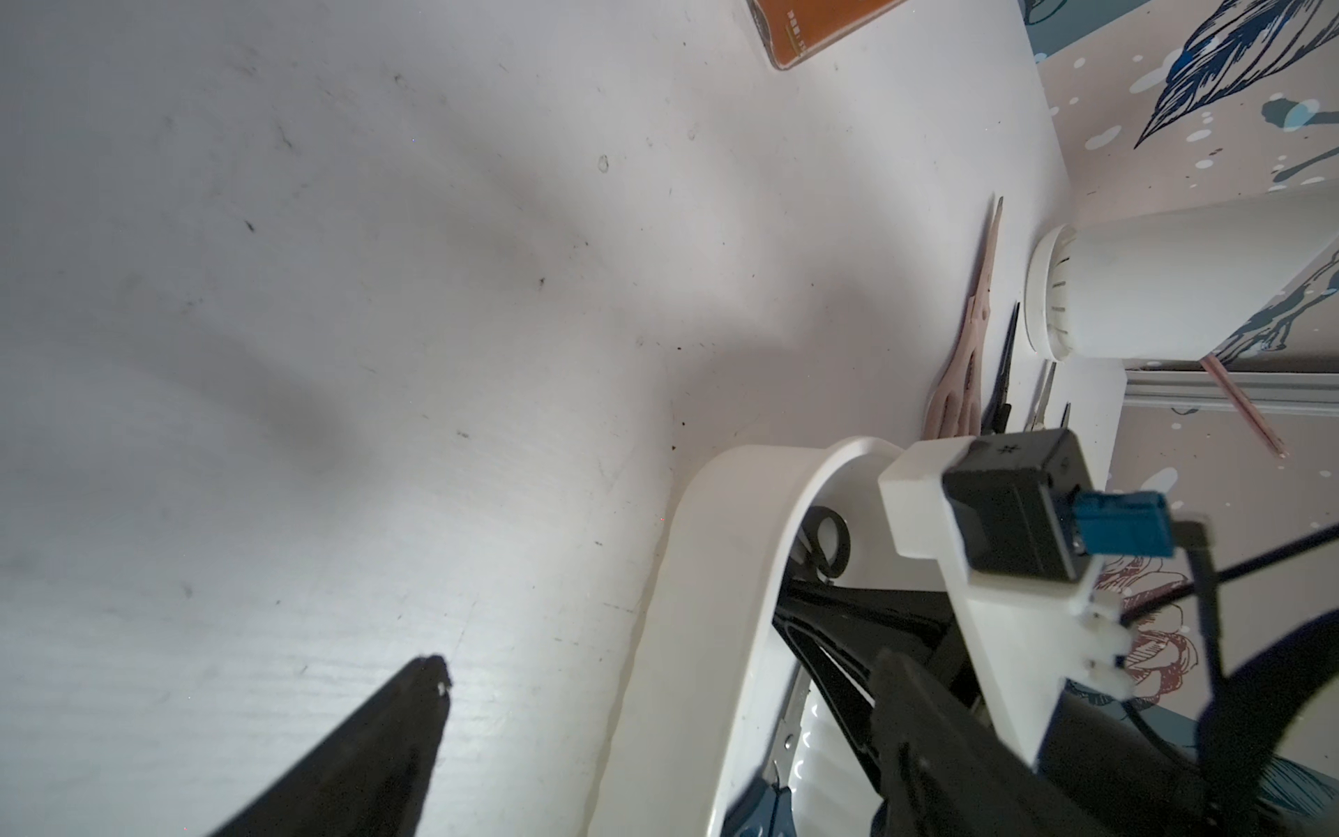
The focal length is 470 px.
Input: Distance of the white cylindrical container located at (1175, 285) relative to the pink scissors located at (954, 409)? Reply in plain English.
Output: The distance is about 19.5 centimetres.
